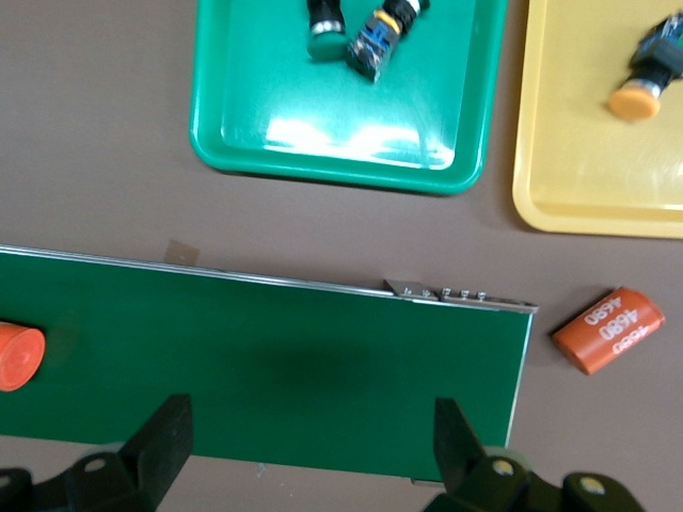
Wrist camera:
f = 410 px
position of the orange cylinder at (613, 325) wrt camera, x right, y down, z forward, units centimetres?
[23.6, 6.0, 36.0]
